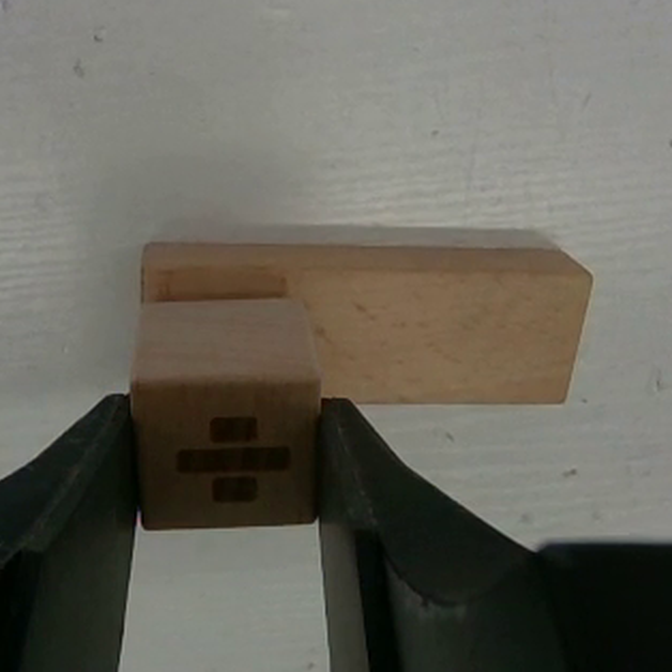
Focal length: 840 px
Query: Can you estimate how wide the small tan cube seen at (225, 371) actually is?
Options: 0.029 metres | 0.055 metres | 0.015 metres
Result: 0.029 metres
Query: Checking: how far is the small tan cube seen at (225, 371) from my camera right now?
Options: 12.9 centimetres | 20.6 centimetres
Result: 12.9 centimetres
